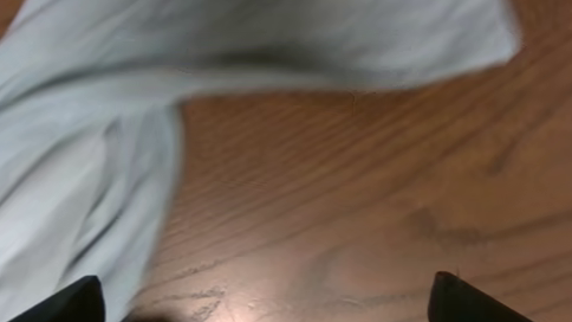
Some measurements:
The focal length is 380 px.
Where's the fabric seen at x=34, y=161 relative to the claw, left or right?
left
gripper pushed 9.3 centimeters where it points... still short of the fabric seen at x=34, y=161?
yes
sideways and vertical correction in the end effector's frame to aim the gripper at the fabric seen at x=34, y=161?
left: 13.7 centimeters, then down: 2.1 centimeters
